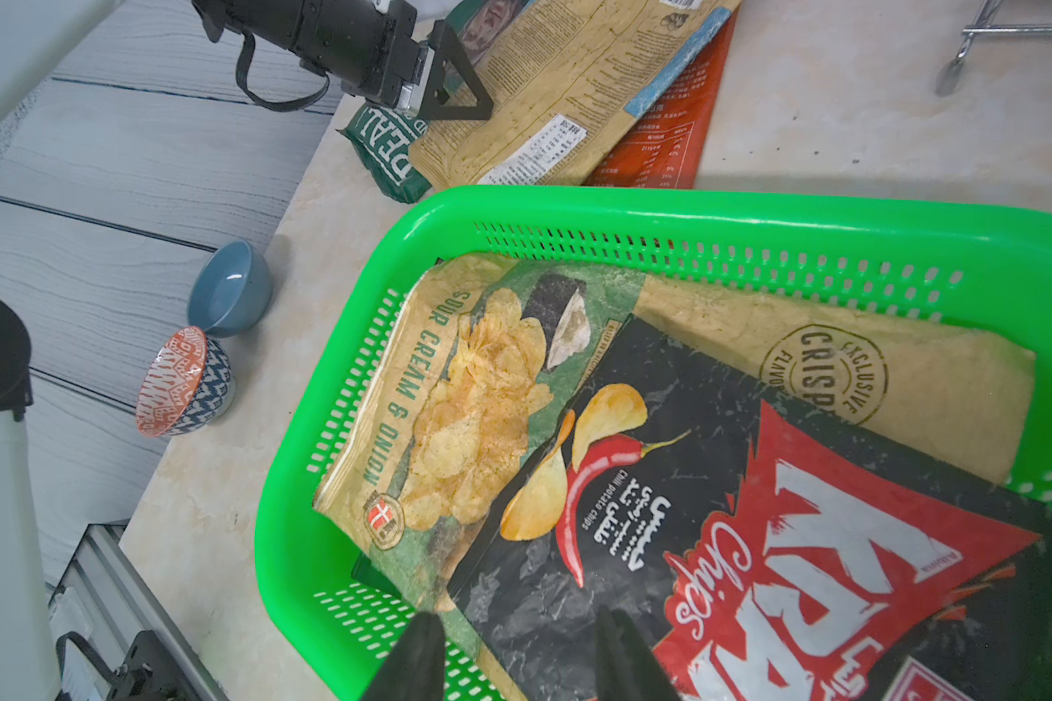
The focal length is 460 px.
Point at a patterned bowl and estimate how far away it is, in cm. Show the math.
Location: (169, 385)
Endpoints: (154, 436), (217, 342)
Apparent size = √((217 − 154)² + (436 − 342)²) = 113 px
Actual size ≈ 11.4 cm
Distance = focal length × actual size / apparent size = 460 × 11.4 / 113 = 46.4 cm
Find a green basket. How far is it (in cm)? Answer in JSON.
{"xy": [1038, 277], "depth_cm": 15.0}
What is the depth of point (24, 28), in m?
0.214
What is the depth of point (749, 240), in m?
0.203
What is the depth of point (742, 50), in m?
0.338
